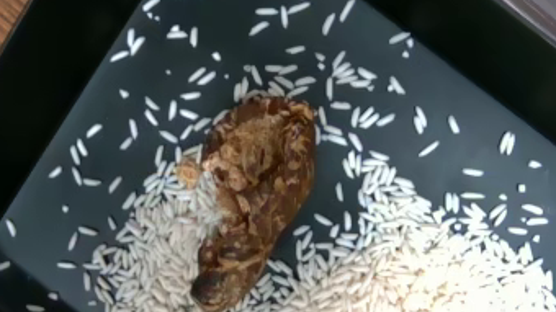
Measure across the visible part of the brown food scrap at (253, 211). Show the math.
Physical size ≈ 5.8 cm
Edges: (247, 291), (264, 98)
Size in pixels = √((264 - 247)² + (291 - 98)²) = 194 px
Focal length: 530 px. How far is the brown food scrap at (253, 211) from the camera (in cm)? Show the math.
Depth = focal length × physical size / size in pixels = 530 × 5.8 / 194 = 15.8 cm
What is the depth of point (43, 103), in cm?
16.8
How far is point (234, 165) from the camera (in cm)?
15.6
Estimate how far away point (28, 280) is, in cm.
19.5
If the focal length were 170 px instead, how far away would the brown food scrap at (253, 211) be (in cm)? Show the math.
Depth = focal length × physical size / size in pixels = 170 × 5.8 / 194 = 5.1 cm
